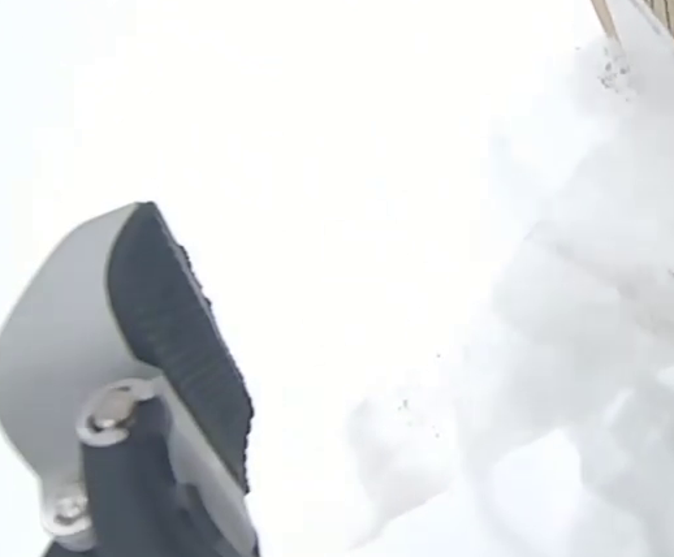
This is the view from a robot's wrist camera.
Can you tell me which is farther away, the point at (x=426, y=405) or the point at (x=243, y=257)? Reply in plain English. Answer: The point at (x=243, y=257), it's more distant.
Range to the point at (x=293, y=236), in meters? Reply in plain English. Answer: The camera is 0.30 m from the point at (x=293, y=236).
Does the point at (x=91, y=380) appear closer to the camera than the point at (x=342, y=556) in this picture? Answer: Yes
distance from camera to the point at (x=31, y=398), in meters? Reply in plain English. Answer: Depth: 0.10 m.
